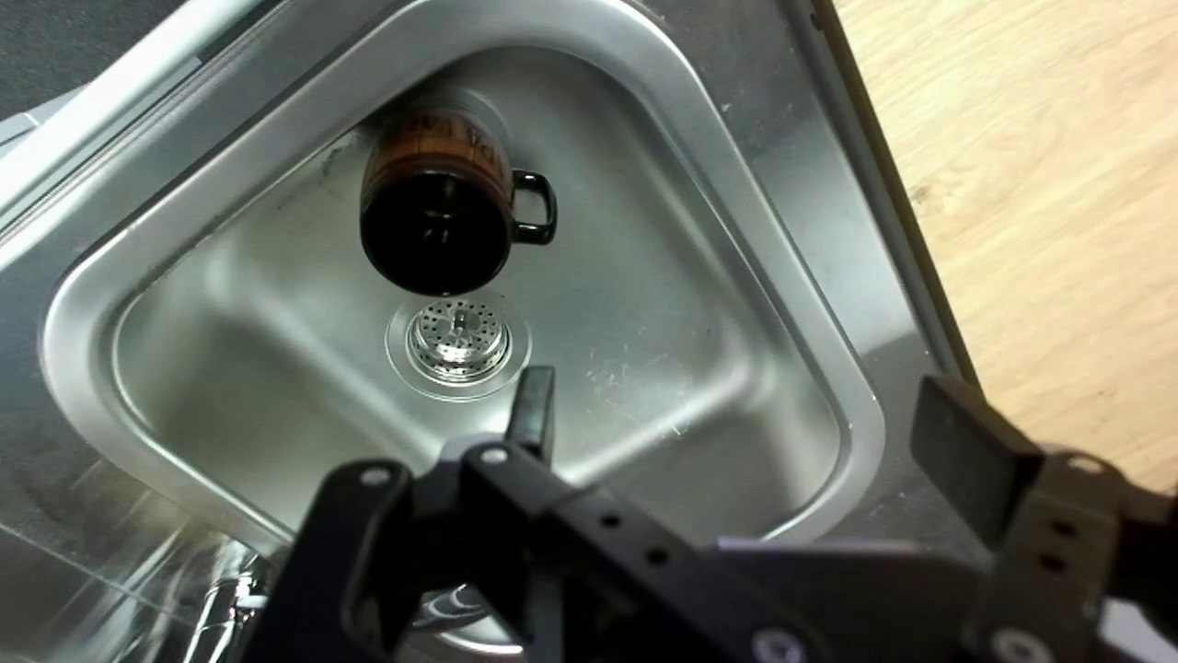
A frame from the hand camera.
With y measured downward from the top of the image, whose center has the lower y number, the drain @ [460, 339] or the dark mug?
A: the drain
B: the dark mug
B: the dark mug
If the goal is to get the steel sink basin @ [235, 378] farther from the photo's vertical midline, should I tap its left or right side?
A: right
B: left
A: right
